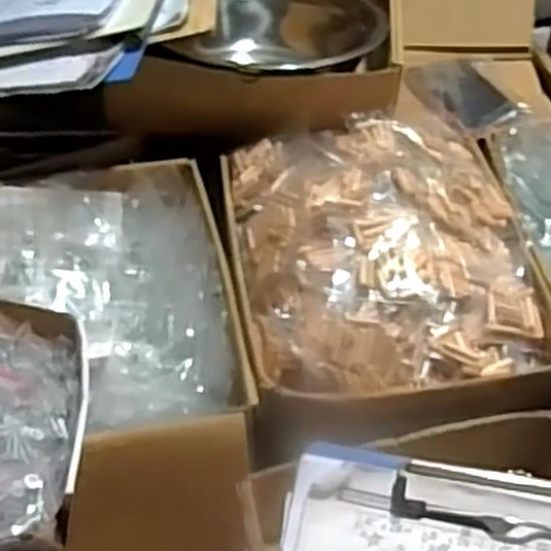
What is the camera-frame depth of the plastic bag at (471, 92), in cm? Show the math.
Edge pixels: (438, 62), (506, 122)
Actual span across the line of sight ≈ 9.9 cm
Span in pixels = √((506 − 438)² + (122 − 62)²) = 91 px
Focal length ≈ 810 px
Distance = focal length × actual span / span in pixels = 810 × 9.9 / 91 = 88.1 cm
